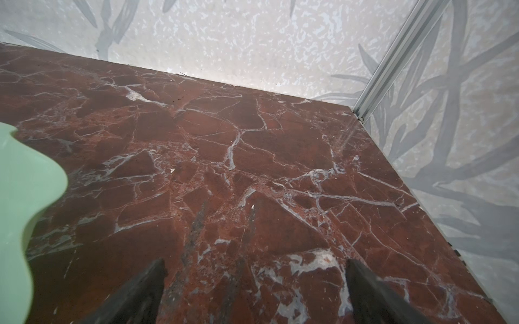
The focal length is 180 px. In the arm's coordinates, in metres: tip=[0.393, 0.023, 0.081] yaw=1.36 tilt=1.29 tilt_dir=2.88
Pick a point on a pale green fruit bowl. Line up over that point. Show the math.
Pale green fruit bowl: at (42, 174)
Where the gripper would land: (234, 302)
Gap right in the image ~ -0.134 m
Gap up in the image ~ 0.047 m
Image right, in the arm's axes = (cos(yaw), sin(yaw)) = (cos(1.36), sin(1.36)) = (0.209, 0.978)
Image up, in the arm's axes = (-sin(yaw), cos(yaw)) = (-0.978, 0.209)
Move = gap right * image right + gap up * image up = -0.134 * (0.209, 0.978) + 0.047 * (-0.978, 0.209) = (-0.074, -0.121) m
Goal = tip + move = (0.393, 0.023) + (-0.074, -0.121) = (0.319, -0.098) m
Distance to move = sqrt((-0.074)**2 + (-0.121)**2) = 0.142 m
Lined up to begin with (within 0.02 m)? 0.142 >= 0.02, so no
